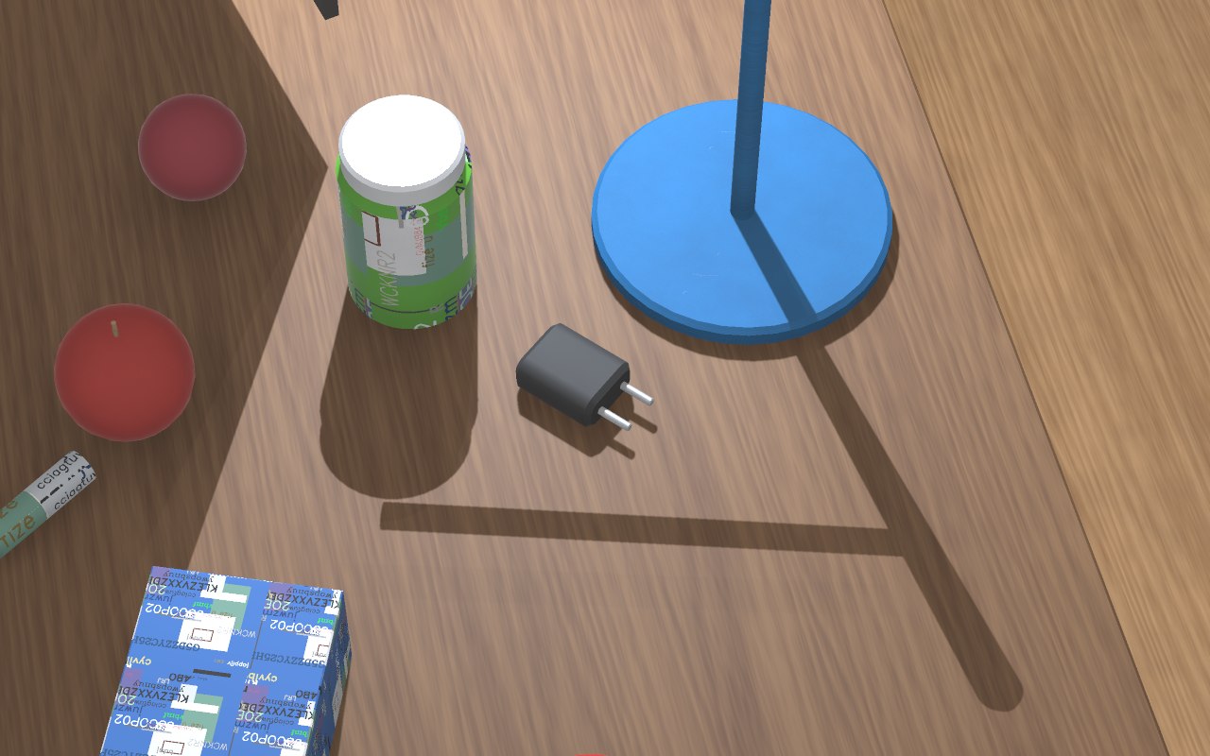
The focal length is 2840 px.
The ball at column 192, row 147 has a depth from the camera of 1.47 m.
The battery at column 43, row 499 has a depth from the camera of 1.39 m.
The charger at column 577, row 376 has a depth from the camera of 1.42 m.
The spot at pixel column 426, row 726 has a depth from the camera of 1.33 m.
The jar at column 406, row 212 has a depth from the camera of 1.39 m.
